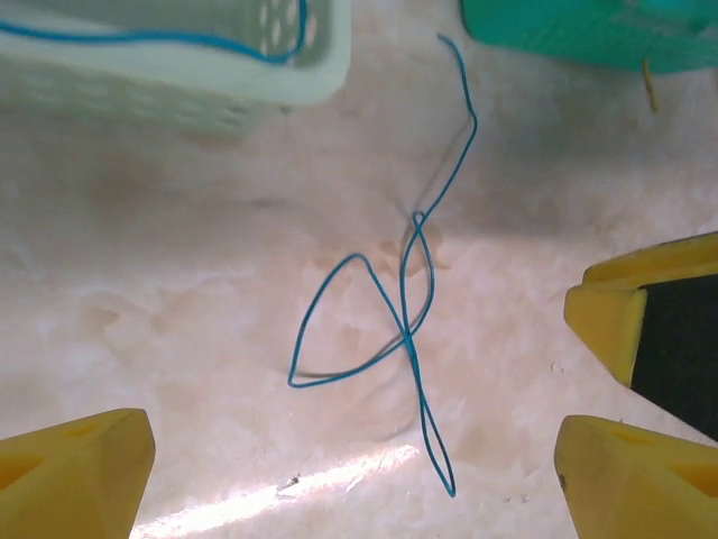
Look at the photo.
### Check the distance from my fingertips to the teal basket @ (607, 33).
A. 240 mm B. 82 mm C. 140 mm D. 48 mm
A

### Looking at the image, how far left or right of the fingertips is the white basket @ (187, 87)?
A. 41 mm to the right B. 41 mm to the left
B

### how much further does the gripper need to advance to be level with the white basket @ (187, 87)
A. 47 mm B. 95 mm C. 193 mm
A

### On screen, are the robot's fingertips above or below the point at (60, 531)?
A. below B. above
B

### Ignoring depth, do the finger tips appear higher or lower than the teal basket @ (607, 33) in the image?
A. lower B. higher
A

